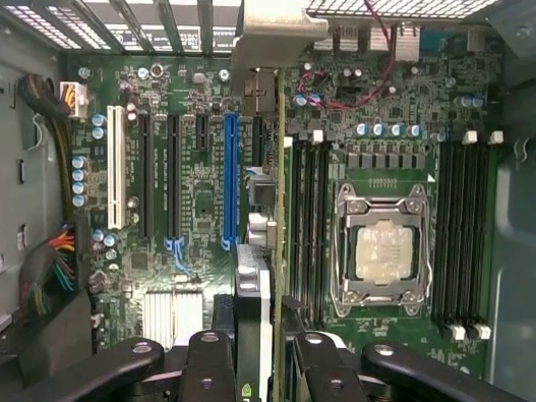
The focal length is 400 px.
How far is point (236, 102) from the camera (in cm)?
29.3
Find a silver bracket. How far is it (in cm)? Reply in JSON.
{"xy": [279, 19], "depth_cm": 11.1}
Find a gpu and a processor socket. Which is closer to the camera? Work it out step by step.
Gpu: pixel (253, 308), depth ≈ 12.4 cm
Processor socket: pixel (380, 243), depth ≈ 30.0 cm
Depths: 12.4 < 30.0
Closer: gpu
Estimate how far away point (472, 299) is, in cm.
31.0
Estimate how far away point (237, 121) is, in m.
0.293
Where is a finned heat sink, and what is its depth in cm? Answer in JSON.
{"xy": [172, 314], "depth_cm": 29.8}
